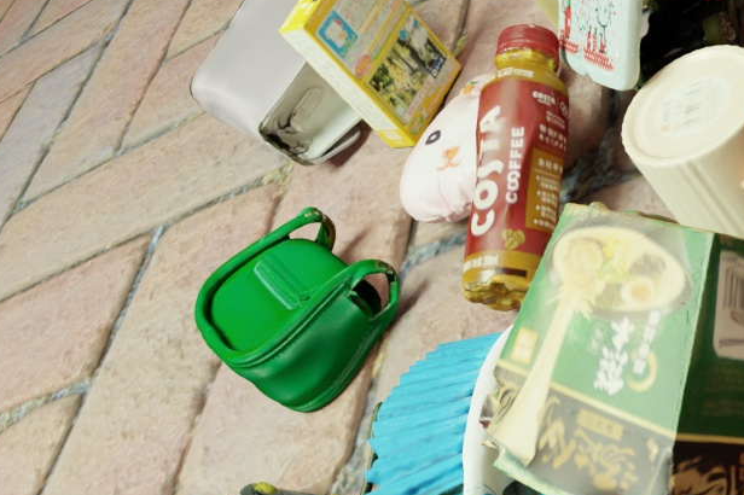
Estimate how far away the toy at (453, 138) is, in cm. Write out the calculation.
Edge pixels: (470, 78), (437, 223)
Real size ~ 10.4 cm
Apparent size = sqrt((470 - 437)**2 + (223 - 78)**2) = 149 px
Focal length ~ 1110 px
Distance = focal length * real size / apparent size = 1110 * 10.4 / 149 = 77.5 cm
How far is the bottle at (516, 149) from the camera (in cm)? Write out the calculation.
Edge pixels: (532, 24), (505, 311)
Real size ~ 17.6 cm
Apparent size = sqrt((532 - 505)**2 + (311 - 24)**2) = 288 px
Distance = focal length * real size / apparent size = 1110 * 17.6 / 288 = 67.8 cm
